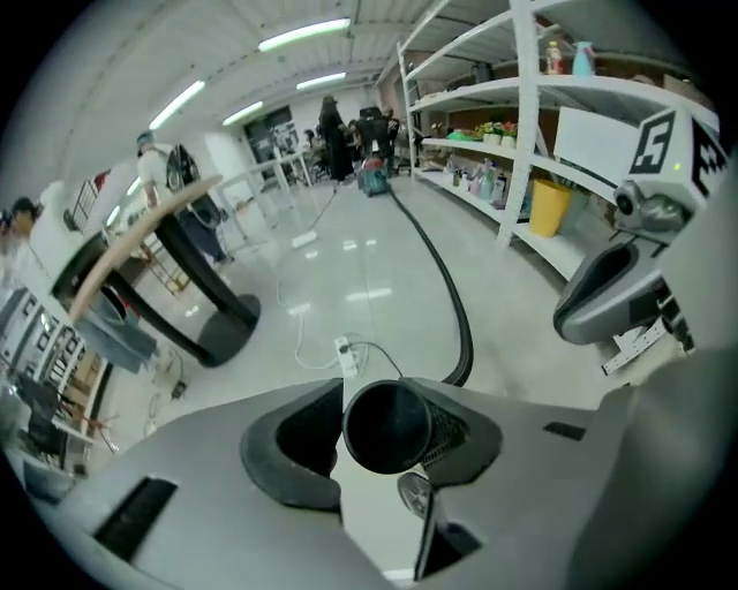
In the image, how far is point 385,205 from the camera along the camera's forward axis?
1778mm

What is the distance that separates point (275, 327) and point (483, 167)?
181.8cm

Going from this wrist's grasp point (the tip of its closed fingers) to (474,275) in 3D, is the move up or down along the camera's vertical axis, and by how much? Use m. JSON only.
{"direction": "up", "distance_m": 0.159}

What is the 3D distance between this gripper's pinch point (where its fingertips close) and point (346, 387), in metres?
0.626

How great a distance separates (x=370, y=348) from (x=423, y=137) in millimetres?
2437

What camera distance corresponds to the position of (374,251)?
3.967ft

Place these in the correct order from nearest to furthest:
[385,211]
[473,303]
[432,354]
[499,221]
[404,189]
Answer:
[432,354] → [473,303] → [499,221] → [385,211] → [404,189]

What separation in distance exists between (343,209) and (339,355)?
177.3 cm

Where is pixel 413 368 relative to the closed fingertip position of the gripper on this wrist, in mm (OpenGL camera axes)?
(159, -239, -538)

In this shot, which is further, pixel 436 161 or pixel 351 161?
pixel 351 161

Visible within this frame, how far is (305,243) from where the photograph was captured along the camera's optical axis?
1.458 meters

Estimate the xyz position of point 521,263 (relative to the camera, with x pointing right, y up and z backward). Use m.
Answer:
(0.969, 0.201, -0.909)

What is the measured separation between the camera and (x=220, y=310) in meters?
1.083

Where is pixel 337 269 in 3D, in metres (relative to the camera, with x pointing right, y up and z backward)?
(-0.226, 0.170, -1.149)

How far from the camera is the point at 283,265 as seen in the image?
132.1 cm

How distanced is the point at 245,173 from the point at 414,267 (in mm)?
2138

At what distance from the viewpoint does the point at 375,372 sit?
26.08 inches

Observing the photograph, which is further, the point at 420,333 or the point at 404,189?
the point at 404,189

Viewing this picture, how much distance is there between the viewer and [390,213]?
1610mm

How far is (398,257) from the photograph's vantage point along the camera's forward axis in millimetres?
1118

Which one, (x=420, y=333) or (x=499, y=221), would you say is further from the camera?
(x=499, y=221)

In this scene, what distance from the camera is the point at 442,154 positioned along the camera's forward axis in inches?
73.50

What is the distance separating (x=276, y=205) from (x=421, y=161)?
2672 mm

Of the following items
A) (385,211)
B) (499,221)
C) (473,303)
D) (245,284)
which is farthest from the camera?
(385,211)

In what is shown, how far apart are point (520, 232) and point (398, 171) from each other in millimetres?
2801

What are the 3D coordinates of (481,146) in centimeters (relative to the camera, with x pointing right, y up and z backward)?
(79.2, 106.3, -90.1)

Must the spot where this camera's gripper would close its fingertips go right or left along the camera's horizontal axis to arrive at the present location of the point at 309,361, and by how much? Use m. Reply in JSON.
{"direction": "left", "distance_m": 0.288}
